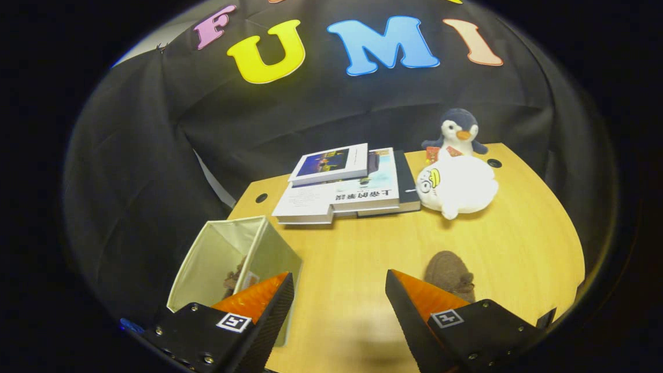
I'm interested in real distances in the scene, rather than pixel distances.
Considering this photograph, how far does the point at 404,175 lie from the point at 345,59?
516mm

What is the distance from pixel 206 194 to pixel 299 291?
91.0 cm

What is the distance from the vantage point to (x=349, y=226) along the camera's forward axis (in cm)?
45.6

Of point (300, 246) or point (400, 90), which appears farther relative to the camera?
point (400, 90)

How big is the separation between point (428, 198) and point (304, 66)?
0.663m

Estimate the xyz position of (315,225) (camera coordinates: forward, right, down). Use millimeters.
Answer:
(500, -43, 118)

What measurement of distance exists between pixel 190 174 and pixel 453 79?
1312 mm

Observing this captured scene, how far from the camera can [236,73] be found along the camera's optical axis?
58.4cm

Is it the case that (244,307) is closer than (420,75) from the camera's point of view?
Yes

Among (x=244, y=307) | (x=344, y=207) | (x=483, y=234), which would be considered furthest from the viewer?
(x=344, y=207)

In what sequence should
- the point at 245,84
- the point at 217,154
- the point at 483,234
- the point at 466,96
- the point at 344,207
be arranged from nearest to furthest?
the point at 483,234, the point at 344,207, the point at 466,96, the point at 245,84, the point at 217,154

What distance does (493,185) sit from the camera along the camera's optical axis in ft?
0.996

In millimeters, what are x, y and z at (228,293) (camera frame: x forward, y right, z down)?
(354, -266, 302)

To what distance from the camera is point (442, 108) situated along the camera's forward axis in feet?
1.909

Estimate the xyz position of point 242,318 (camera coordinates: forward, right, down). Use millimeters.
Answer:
(63, -45, 71)

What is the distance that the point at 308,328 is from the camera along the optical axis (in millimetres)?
261

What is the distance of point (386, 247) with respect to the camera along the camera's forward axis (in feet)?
1.226

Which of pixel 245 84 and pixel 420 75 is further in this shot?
pixel 245 84

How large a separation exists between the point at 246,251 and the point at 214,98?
0.769 meters

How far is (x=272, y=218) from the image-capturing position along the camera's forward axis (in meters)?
0.587

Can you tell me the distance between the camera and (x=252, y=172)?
93.8cm

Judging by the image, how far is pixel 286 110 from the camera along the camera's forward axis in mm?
707

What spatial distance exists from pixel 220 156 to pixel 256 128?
30.4cm
